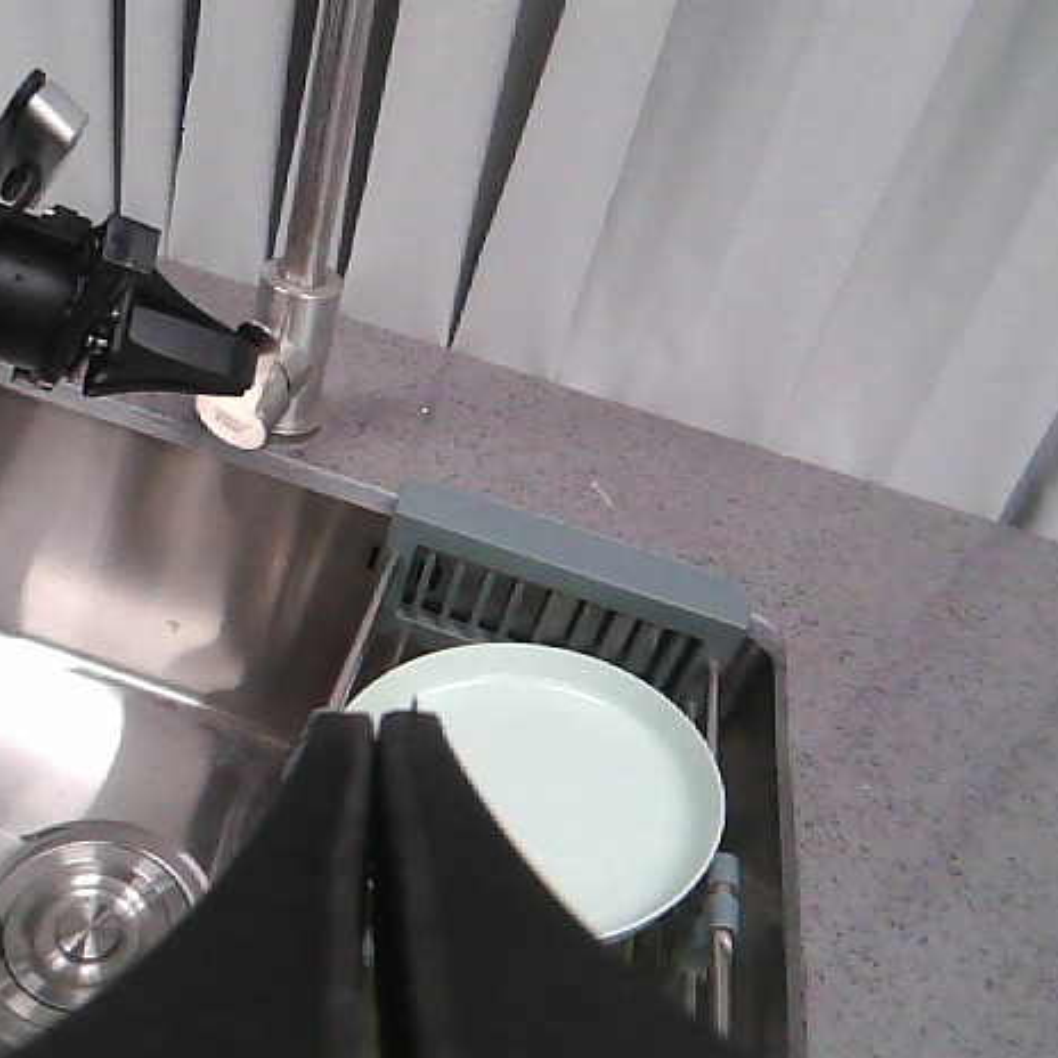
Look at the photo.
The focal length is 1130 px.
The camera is 0.365 m above the countertop.
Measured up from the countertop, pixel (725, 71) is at 0.209 m.
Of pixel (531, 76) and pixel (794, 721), pixel (794, 721) is lower.
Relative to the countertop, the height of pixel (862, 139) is 0.197 m.
